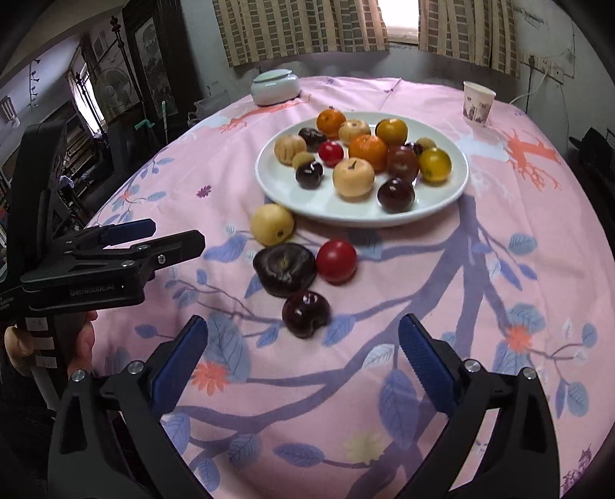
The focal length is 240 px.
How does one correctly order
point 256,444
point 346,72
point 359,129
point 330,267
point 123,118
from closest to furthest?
point 256,444 < point 330,267 < point 359,129 < point 346,72 < point 123,118

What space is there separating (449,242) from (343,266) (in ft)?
0.350

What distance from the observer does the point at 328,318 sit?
0.170 m

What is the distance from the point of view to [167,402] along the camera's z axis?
0.061 m

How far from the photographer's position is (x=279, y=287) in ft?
0.578

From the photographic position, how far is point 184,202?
0.308m

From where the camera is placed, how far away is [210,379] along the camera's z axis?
14.5cm

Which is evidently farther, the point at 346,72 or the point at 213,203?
the point at 346,72

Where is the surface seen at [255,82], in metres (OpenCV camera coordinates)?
(-0.135, -0.462, 0.518)

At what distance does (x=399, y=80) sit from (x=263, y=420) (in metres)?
0.799

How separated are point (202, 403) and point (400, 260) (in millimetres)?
190

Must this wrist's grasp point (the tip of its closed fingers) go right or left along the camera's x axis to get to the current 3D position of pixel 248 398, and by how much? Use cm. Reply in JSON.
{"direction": "left", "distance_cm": 3.8}

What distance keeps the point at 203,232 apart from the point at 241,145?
21.8 cm

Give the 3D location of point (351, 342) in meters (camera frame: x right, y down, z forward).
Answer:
(0.033, 0.063, 0.154)

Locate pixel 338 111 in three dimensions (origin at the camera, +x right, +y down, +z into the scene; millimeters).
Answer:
(51, -207, 305)

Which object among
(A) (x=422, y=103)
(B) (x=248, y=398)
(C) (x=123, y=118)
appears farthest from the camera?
(C) (x=123, y=118)

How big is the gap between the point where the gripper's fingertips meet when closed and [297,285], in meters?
0.048

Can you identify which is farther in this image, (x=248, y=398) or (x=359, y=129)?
(x=359, y=129)

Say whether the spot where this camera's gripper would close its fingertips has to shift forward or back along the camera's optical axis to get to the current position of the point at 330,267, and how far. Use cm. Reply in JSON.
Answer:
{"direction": "forward", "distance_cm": 4.6}

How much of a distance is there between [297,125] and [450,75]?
3.312 ft

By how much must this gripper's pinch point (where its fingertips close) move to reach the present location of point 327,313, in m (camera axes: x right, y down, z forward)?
(0.015, 0.006, 0.030)

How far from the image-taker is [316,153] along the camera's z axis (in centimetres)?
31.1

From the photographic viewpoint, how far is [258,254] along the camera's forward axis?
0.191 m

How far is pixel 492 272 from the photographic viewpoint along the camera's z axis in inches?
6.21

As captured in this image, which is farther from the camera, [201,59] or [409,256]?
[201,59]

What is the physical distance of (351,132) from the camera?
283 mm

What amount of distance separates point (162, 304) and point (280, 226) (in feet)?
0.454
